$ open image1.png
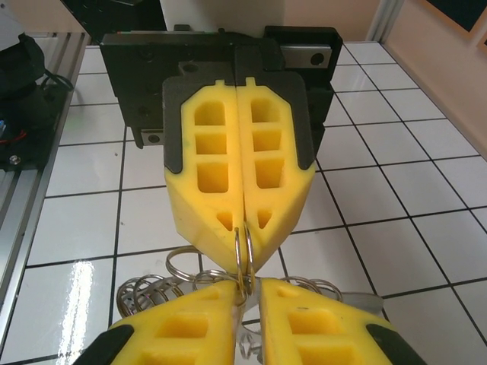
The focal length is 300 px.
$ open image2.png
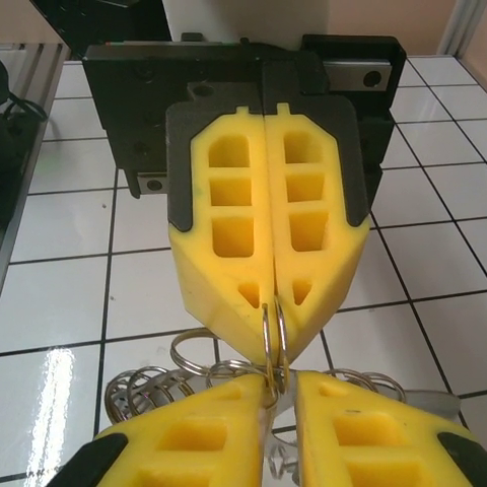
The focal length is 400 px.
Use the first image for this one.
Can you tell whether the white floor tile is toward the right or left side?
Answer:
left
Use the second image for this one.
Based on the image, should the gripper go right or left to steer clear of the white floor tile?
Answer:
right
